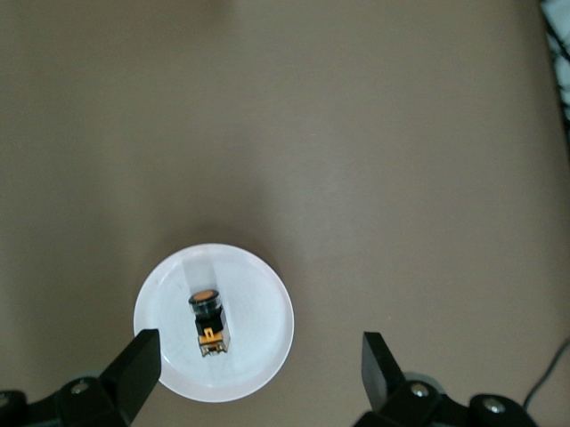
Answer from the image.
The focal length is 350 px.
spatial distance point (311,241) to point (146,187) (inches): 8.1
camera-to-point (146,187) distance (inches): 16.1
point (131,246) depth from viewpoint (inches): 16.2
sensor-to-point (311,241) distance (inches): 16.3
viewer distance to point (152,55) (inches): 16.0
point (333,396) depth from viewpoint (inches): 16.4
point (484,152) z-depth (inches): 16.3
